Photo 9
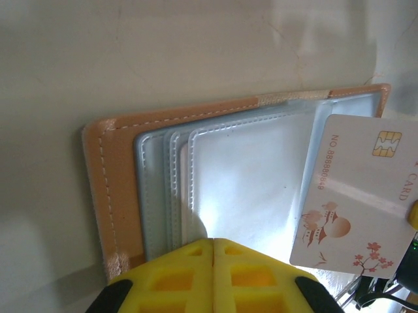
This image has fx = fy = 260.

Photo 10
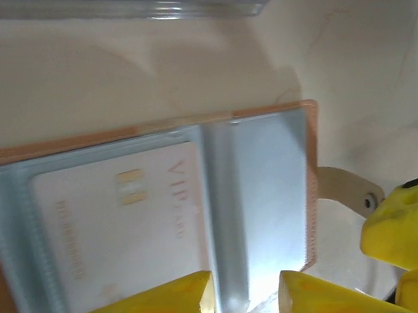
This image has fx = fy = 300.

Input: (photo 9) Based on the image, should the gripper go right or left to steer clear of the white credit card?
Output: Left.
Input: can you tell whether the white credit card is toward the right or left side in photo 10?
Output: Left.
